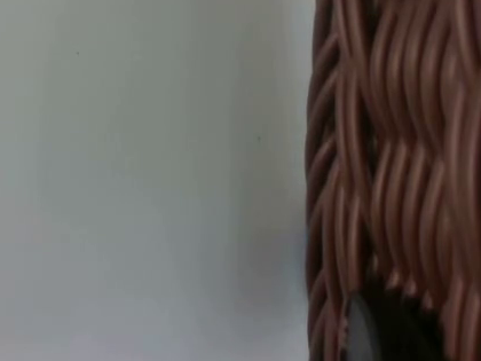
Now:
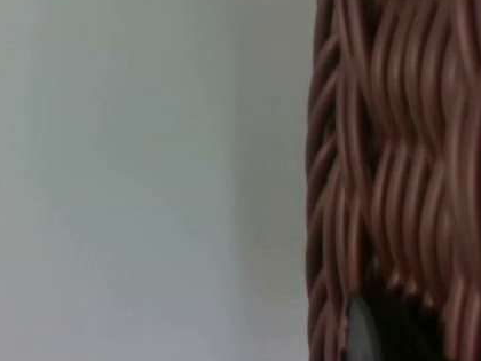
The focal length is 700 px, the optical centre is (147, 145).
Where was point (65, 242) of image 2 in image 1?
[42, 263]
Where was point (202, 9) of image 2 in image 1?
[193, 42]
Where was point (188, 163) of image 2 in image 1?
[169, 192]
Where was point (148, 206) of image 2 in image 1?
[127, 232]
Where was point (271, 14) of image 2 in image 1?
[261, 52]
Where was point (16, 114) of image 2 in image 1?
[4, 131]
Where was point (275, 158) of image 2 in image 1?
[255, 193]
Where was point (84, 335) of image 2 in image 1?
[53, 358]
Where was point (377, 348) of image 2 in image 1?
on the gripper
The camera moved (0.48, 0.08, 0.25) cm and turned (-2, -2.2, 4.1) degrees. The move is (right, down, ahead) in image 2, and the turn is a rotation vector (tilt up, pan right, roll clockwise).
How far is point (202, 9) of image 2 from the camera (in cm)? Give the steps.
Same point in image 1: (193, 42)
Lens distortion: small
Corrected for the turn = (193, 42) rotated by (2, 2.2, -4.1) degrees = (212, 13)
Disparity in x = 212 - 202 = 10 px
Pixels from centre = 212 - 147 = 65 px
Depth = (focal length × move right - pixels from centre × move ahead) / disparity = (700 × 0.48 - 65 × 0.25) / 10 = (336 - 16.25) / 10 = 319.75 / 10 = 32.0 cm
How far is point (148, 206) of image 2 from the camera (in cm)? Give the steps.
Same point in image 1: (127, 232)
Lens distortion: small
Corrected for the turn = (127, 232) rotated by (2, 2.2, -4.1) degrees = (159, 208)
Disparity in x = 159 - 148 = 11 px
Pixels from centre = 159 - 147 = 12 px
Depth = (focal length × move right - pixels from centre × move ahead) / disparity = (700 × 0.48 - 12 × 0.25) / 11 = (336 - 3) / 11 = 333 / 11 = 30.3 cm
